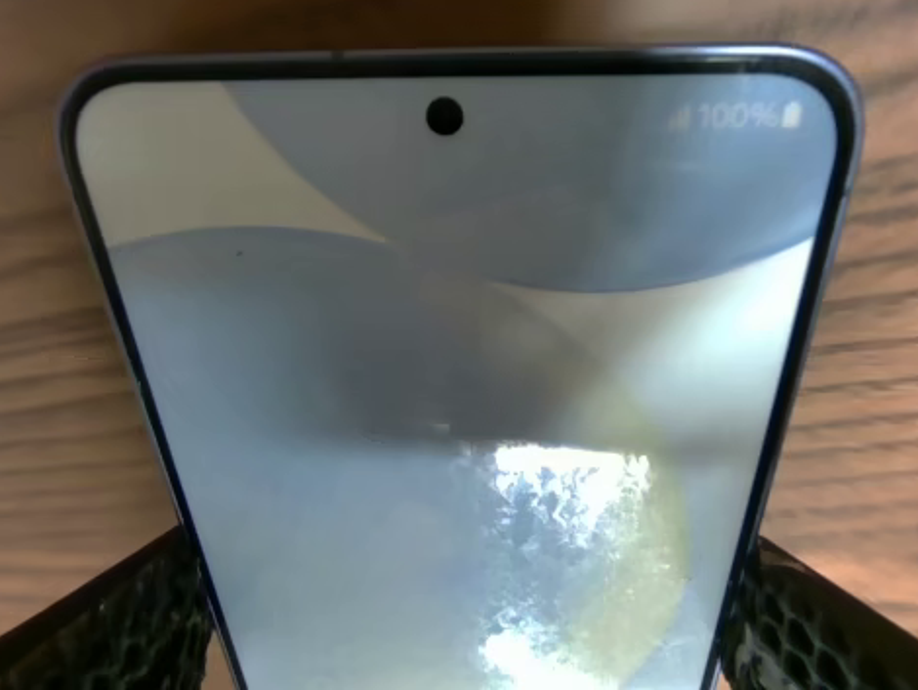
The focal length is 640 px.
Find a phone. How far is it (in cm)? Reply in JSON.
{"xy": [463, 258], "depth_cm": 6.2}
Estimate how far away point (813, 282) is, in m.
0.061
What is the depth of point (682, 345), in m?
0.065
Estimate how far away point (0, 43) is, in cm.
7.7
